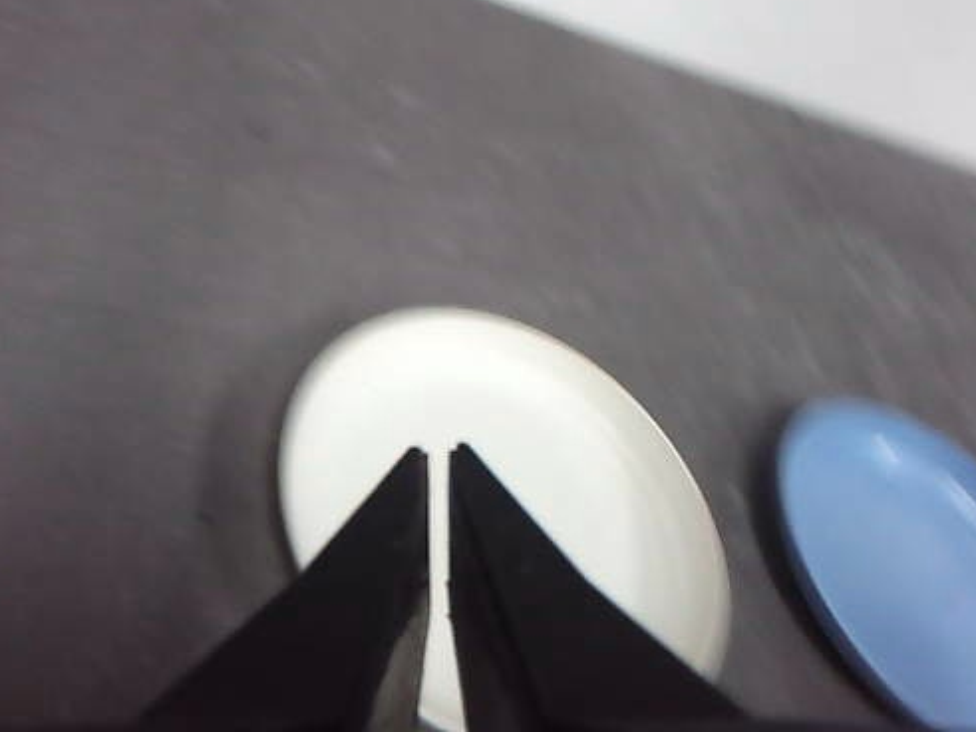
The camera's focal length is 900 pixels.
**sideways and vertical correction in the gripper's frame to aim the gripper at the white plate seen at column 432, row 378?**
Left: 0.2 inches and down: 5.4 inches

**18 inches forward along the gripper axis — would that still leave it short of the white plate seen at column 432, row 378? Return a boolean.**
False

